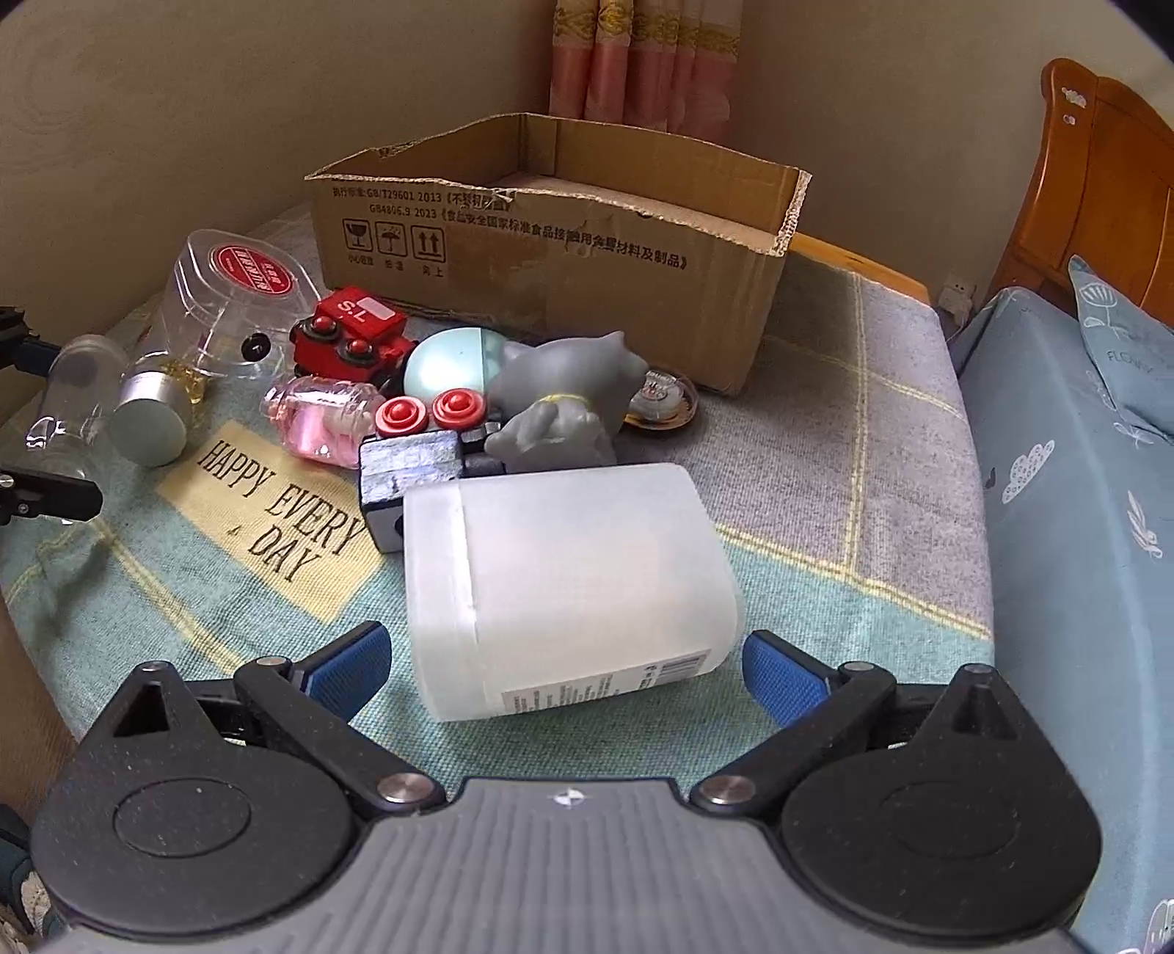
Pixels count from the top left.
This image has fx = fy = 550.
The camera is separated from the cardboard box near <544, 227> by 21.3 cm.
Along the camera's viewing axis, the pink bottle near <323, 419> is 18.9 cm out.
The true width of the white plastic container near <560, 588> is 8.3 cm.
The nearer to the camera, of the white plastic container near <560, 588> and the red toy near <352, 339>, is the white plastic container.
